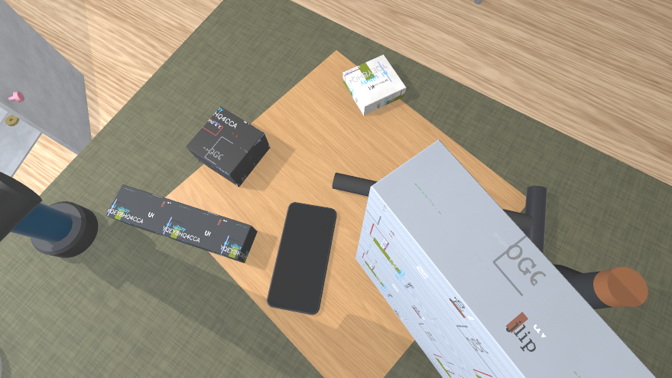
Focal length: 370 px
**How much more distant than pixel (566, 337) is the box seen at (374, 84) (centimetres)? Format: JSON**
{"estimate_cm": 38.1}

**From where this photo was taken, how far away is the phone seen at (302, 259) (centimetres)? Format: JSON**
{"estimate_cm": 51.6}

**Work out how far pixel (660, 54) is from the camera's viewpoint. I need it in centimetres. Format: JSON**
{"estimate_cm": 137.8}

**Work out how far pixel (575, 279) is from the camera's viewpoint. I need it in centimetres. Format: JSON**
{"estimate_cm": 32.8}

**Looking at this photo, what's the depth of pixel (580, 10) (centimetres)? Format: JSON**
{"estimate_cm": 145.5}

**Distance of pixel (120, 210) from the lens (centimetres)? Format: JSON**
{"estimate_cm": 51.3}

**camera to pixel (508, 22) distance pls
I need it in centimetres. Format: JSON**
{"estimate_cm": 144.1}

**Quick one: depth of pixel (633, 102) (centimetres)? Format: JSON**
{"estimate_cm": 131.1}

